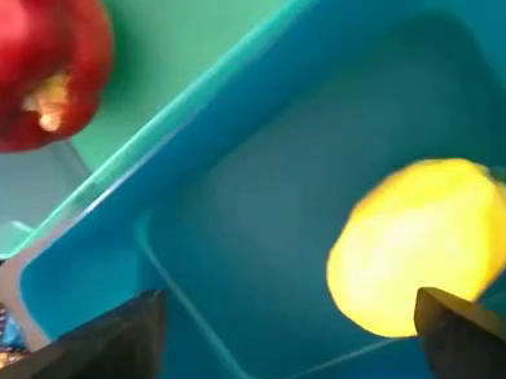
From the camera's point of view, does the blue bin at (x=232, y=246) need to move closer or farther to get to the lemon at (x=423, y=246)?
closer
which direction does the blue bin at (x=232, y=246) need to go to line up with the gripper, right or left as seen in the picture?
right
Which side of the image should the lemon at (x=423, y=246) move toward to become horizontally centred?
left
